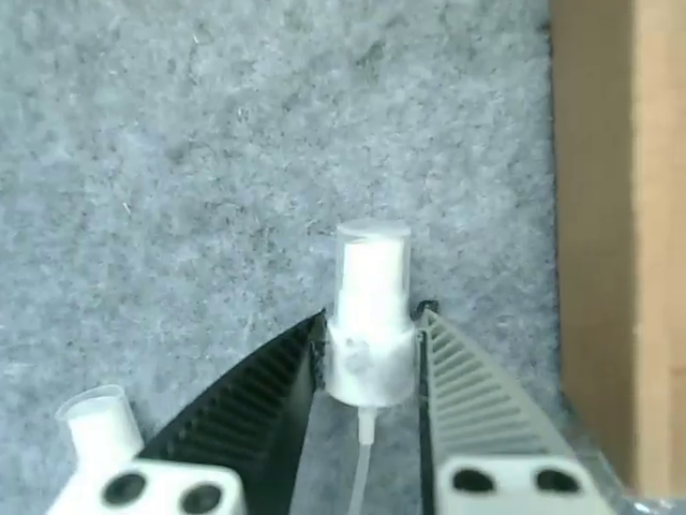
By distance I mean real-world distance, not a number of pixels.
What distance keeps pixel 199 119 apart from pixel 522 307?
0.09 metres

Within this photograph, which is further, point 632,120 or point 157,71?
point 157,71

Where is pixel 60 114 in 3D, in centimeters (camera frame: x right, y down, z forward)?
(-6.9, -3.5, 11.9)

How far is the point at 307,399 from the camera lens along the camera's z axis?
116 millimetres

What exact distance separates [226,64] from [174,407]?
95mm

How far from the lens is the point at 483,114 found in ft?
0.36

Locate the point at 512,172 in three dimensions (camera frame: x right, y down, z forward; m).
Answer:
(0.040, -0.020, 0.114)

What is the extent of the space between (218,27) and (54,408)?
0.12m

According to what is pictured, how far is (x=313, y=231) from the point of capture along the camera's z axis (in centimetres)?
12.2

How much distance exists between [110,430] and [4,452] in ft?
0.17

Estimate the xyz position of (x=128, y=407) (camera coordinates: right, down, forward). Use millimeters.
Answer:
(-60, 43, 137)

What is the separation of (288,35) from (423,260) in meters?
0.06

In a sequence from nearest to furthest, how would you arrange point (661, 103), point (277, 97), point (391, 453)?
1. point (661, 103)
2. point (277, 97)
3. point (391, 453)

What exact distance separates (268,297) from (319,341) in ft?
0.06

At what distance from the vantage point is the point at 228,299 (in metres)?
0.13

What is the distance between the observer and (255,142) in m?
0.12

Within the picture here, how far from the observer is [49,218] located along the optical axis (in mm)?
127

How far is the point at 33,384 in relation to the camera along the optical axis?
143 mm

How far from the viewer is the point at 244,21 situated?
0.11 metres

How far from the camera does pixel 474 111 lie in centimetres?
11.1

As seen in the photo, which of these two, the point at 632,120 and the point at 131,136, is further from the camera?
the point at 131,136

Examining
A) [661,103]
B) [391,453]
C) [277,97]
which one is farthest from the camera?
[391,453]

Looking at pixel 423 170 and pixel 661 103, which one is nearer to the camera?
pixel 661 103
